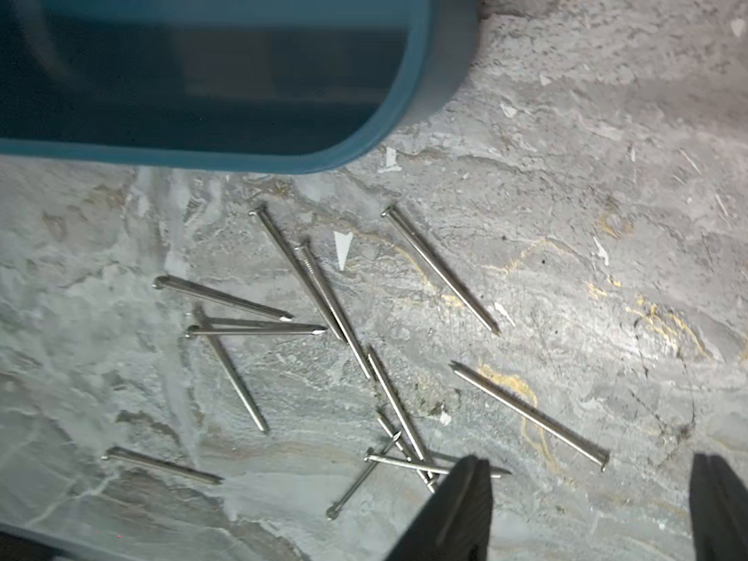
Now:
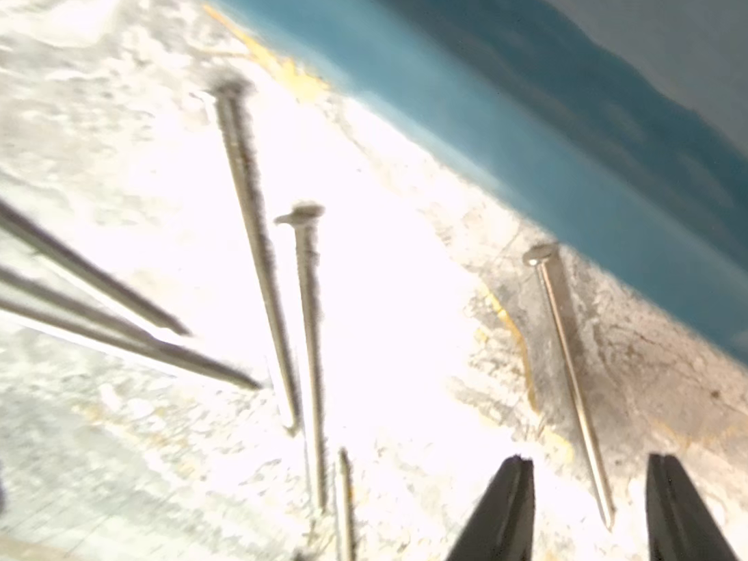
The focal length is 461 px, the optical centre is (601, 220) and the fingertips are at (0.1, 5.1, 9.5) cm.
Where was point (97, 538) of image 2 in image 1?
[304, 430]
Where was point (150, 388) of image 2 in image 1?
[291, 348]
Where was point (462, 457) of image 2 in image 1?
[415, 326]
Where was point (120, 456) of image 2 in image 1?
[295, 385]
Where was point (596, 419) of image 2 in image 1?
[459, 277]
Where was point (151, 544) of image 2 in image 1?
[323, 425]
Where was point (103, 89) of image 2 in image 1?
[229, 231]
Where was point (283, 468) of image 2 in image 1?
[352, 364]
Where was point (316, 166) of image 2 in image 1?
[301, 219]
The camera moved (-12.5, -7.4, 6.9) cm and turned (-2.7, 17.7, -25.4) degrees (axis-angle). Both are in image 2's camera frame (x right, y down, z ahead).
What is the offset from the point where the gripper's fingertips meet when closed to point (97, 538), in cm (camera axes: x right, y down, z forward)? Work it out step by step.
Match in image 1: (304, 430)
Lens distortion: small
Without the rotation = (304, 430) rotated by (2.7, -17.7, 25.4) degrees = (-36, 240)
Parallax in y = 240 - 538 = -298 px
Pixels from centre = 240 - 220 = 20 px
Depth = (focal length · move down - pixels from centre · move ahead) / parallax = (461 · (-7.4) - 20 · 6.9) / (-298) = (-3411.4 - 138) / (-298) = -3549.4 / (-298) = 11.9 cm
Right of the camera ≈ -13.1 cm
Down from the camera ≈ 7.7 cm
From the fingertips = (right, down, depth) - fingertips = (-13.1, 7.7, 11.9) - (0.1, 5.1, 9.5) = (-13.2, 2.6, 2.4) cm
Between the fingers? no
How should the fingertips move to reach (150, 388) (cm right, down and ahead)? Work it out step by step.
Match in image 1: (291, 348)
Lens distortion: small
Without the rotation = (291, 348) rotated by (2.7, -17.7, 25.4) degrees = (-8, 133)
Parallax in y = 133 - 388 = -255 px
Pixels from centre = 133 - 220 = -87 px
Depth = (focal length · move down - pixels from centre · move ahead) / parallax = (461 · (-7.4) - (-87) · 6.9) / (-255) = (-3411.4 - (-600.3)) / (-255) = -2811.1 / (-255) = 11.0 cm
Right of the camera ≈ -10.8 cm
Down from the camera ≈ 3.8 cm
From the fingertips = (right, down, depth) - fingertips = (-10.8, 3.8, 11.0) - (0.1, 5.1, 9.5) = (-10.9, -1.3, 1.5) cm
Between the fingers? no
